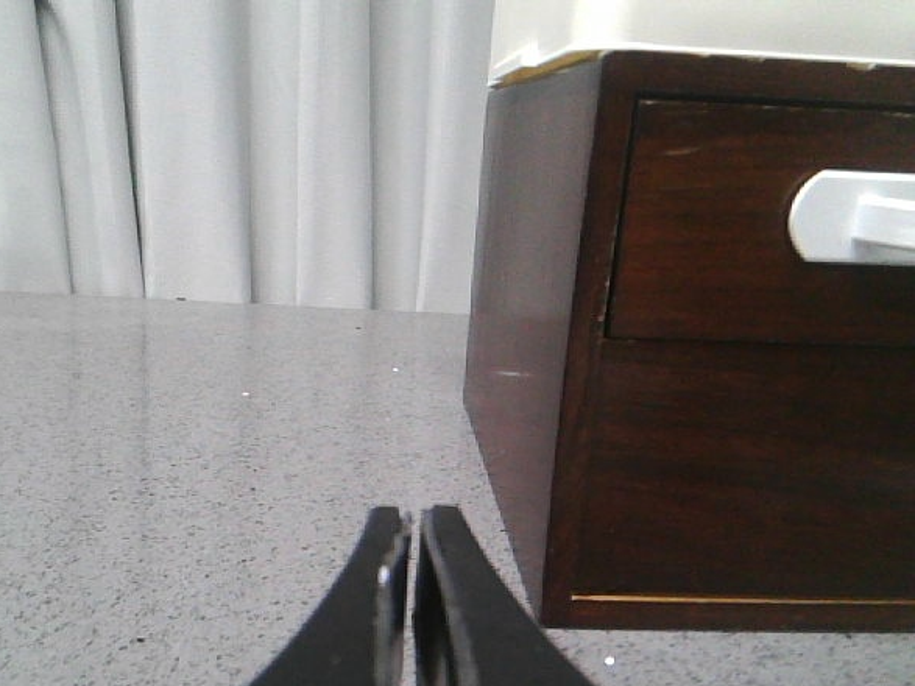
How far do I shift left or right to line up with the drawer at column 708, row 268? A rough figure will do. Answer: 10 cm right
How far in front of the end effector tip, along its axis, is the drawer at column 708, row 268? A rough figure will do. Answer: about 15 cm
